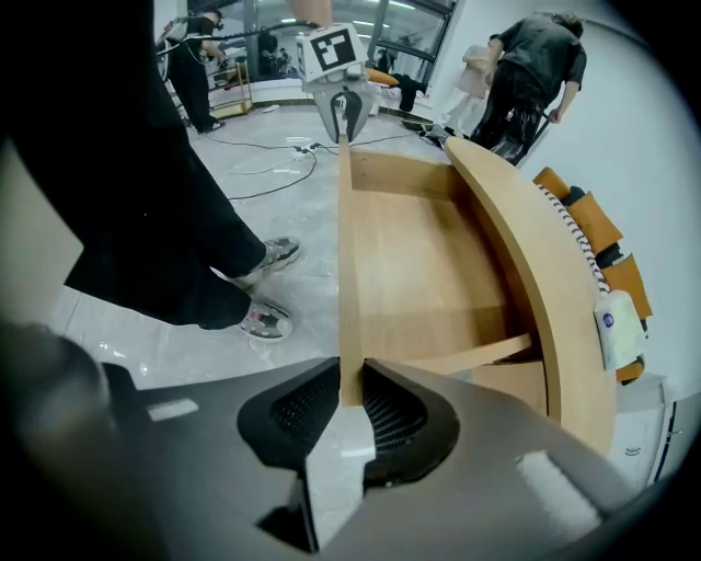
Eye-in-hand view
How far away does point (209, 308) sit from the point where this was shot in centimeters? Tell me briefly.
29.6 centimetres or so.
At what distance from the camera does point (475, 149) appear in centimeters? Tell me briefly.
Roughly 28.1 centimetres.
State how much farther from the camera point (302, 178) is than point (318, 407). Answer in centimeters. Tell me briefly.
It's 72.0 centimetres deeper.
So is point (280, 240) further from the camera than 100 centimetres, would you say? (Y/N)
N
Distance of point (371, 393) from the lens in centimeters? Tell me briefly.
Depth: 9.1 centimetres.
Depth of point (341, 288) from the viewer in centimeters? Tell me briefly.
It's 12.0 centimetres away.
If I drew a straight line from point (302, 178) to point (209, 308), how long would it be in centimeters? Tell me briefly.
My estimate is 79.5 centimetres.
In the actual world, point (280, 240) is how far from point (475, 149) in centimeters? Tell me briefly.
About 63.2 centimetres apart.
